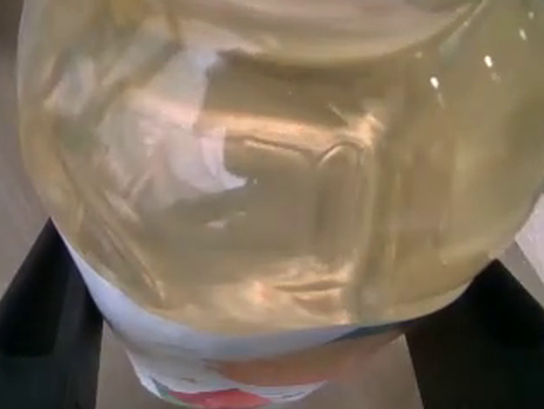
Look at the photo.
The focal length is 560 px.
For my depth test, please say which of the spot at pixel (114, 368) and the spot at pixel (400, 373) is the farther object. Answer in JSON. -> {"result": "spot at pixel (400, 373)"}
I'd like to know how much farther the spot at pixel (7, 138) is than the spot at pixel (0, 399) from where the camera is. (in millimeters) A rough figure will do. Answer in JSON. -> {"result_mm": 327}
Depth estimate for the spot at pixel (126, 396), please. (in millimeters) A rough figure will do. Answer in JSON. -> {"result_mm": 386}
How much distance separates the camera from the spot at pixel (16, 174) in millimeters? A rough figure will do. Answer in JSON. -> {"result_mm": 392}
Camera distance of the spot at pixel (2, 100) in millimeters? A rough figure will do. Answer in JSON. -> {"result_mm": 405}
How distant is the spot at pixel (2, 100) from the spot at pixel (114, 368) in millimeters? A rough figure will do. Answer in JSON. -> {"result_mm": 218}
Find the distance between the spot at pixel (126, 396) and the spot at pixel (7, 138). (in millimeters) A rough figure will do. Answer in JSON. -> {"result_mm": 208}
